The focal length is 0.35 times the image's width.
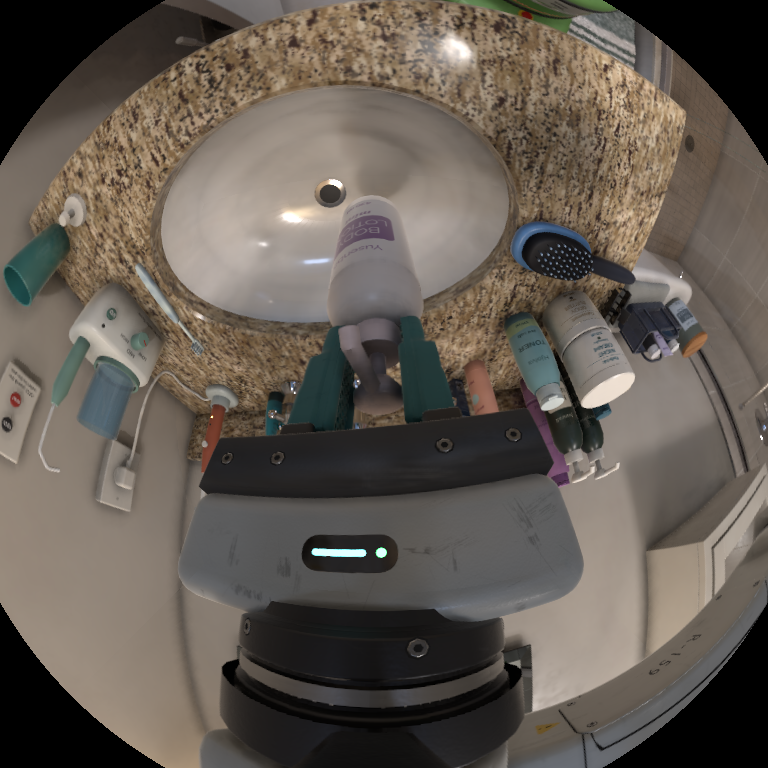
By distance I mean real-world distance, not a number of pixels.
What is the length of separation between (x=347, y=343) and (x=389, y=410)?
0.05m

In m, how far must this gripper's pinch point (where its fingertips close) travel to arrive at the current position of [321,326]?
0.24

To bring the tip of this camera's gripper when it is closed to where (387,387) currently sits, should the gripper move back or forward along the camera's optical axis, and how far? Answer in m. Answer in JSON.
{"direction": "back", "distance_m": 0.032}

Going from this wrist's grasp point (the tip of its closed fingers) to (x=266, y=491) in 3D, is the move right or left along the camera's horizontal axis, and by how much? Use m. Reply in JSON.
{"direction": "left", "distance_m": 0.025}

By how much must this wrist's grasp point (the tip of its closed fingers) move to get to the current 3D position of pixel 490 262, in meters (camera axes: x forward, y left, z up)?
(0.132, -0.134, 0.124)

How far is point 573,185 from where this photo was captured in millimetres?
169

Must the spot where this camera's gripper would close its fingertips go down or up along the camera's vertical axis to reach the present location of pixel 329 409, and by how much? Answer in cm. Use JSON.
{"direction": "down", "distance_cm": 3.3}

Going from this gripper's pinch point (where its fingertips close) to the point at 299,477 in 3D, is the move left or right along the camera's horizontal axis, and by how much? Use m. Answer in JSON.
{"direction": "left", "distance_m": 0.016}

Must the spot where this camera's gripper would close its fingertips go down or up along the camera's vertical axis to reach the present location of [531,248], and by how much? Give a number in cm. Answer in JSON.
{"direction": "up", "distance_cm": 11.3}

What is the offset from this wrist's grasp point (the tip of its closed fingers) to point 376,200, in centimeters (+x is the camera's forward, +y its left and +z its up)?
(5.6, 0.3, 14.7)

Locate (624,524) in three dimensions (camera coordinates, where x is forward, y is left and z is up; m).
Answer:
(0.333, -0.497, -0.290)

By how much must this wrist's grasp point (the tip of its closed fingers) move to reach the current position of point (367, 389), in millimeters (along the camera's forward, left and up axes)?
(-33, 3, -27)

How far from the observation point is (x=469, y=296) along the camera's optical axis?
12.16 inches

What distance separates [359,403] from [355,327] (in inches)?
1.67

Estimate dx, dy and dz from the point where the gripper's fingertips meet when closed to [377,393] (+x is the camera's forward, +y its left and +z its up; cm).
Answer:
(-3.2, -0.1, -2.9)

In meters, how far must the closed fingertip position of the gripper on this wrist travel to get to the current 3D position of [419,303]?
0.04

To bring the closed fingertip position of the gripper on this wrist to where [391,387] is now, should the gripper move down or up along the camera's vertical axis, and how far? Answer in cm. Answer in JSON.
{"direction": "down", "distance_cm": 2.6}

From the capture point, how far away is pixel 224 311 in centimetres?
33.2

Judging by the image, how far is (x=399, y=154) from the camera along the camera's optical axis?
0.26 m
